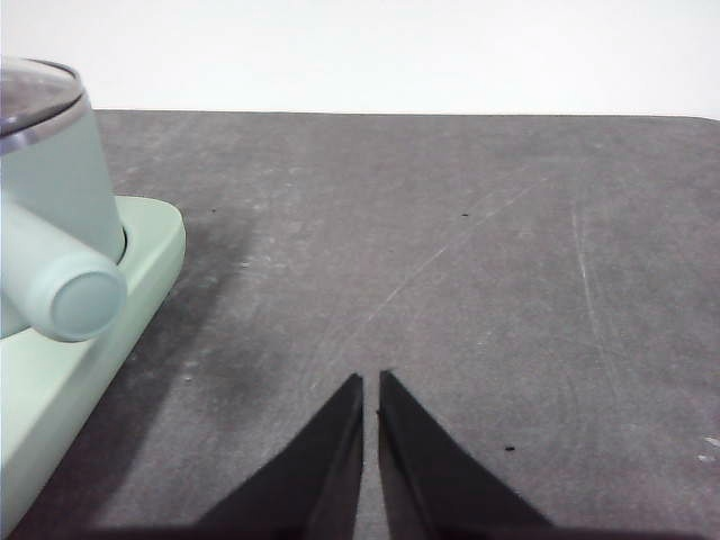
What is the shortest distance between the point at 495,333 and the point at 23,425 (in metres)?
0.247

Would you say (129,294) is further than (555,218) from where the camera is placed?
No

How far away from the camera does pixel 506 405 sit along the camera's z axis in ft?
0.891

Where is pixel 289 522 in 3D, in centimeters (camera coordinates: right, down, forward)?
(-1.0, 3.3, 6.7)

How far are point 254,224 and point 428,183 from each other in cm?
17.8

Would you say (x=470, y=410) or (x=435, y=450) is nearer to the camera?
(x=435, y=450)

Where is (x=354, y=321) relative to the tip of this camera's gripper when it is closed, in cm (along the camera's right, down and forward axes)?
(-1.0, 0.5, 20.6)

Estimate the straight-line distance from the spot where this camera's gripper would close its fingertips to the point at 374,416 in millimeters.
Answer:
150

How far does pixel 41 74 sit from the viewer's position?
25.3 cm

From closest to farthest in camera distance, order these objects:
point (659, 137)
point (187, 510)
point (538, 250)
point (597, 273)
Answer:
point (187, 510) → point (597, 273) → point (538, 250) → point (659, 137)

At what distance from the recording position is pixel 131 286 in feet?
0.880

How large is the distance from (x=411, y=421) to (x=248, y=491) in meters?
0.033

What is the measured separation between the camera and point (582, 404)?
0.272 m

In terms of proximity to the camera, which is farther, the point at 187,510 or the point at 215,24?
the point at 215,24

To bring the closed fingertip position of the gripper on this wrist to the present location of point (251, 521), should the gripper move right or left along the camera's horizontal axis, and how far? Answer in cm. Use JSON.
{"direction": "left", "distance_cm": 1.6}

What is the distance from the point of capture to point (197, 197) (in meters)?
0.478

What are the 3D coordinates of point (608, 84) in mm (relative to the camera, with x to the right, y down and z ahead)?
(305, -235, 651)

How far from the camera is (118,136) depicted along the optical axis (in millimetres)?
611

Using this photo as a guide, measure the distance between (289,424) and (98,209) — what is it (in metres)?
0.148

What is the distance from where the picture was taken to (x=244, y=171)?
1.728 feet

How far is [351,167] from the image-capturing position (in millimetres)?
540

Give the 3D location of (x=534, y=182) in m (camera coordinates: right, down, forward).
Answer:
(0.166, -0.086, 0.508)

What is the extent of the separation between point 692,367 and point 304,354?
0.226 metres

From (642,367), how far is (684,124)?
50.4cm

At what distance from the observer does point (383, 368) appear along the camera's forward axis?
0.965 ft

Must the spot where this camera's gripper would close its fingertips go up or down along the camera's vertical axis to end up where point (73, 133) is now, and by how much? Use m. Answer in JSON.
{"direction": "up", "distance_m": 0.093}

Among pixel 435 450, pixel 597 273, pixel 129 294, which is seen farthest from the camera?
pixel 597 273
